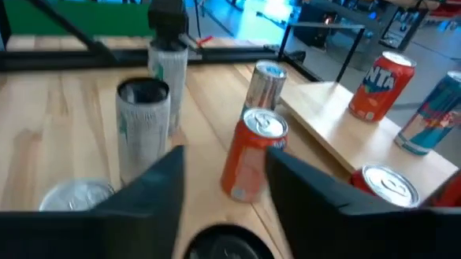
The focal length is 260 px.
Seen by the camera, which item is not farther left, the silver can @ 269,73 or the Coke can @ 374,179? The Coke can
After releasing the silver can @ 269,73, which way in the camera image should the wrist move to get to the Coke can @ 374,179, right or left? Right
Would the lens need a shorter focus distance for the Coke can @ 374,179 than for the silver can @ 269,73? Yes
